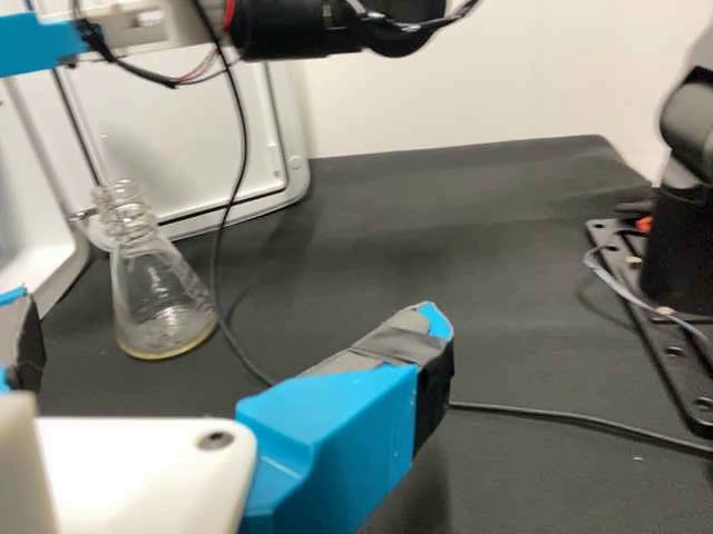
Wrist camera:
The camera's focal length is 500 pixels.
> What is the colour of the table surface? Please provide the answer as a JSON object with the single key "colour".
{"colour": "black"}
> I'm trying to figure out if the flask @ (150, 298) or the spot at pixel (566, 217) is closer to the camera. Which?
flask @ (150, 298)
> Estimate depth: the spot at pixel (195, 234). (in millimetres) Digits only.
604
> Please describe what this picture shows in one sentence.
The picture shows a close view from a robotic gripper with blue fingers over a dark work surface, with a clear glass flask standing near a white panel and other robotic equipment nearby.
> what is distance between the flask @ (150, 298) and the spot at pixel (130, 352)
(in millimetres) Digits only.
52
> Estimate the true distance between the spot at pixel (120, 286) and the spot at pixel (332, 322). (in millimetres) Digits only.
163
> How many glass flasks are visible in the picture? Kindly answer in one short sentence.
There is one glass flask visible.
